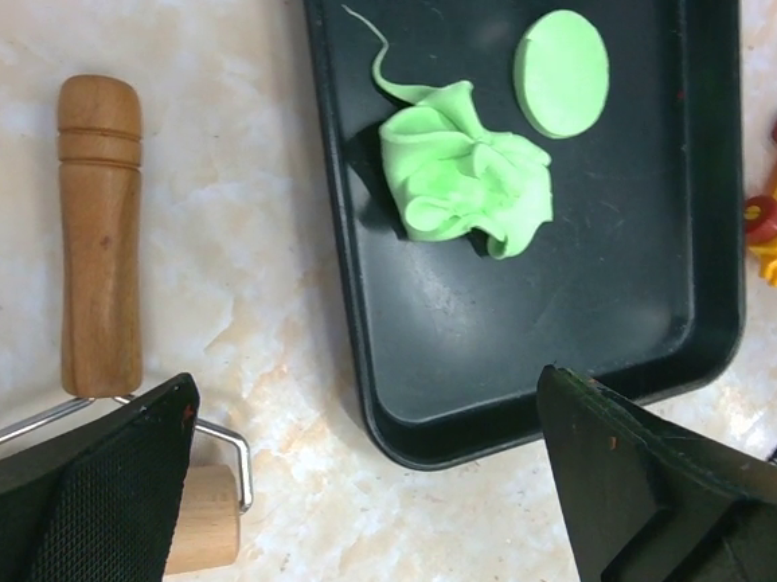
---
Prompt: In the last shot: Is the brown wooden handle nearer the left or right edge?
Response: left

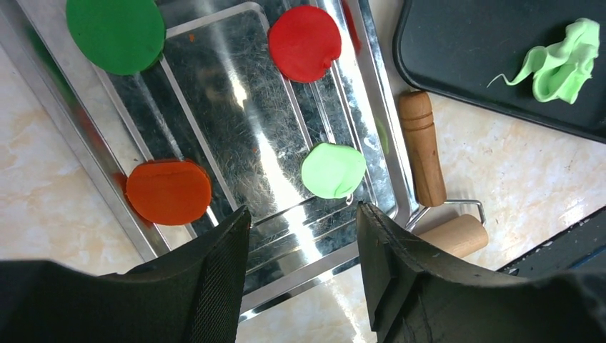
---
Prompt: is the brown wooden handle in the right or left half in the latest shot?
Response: right

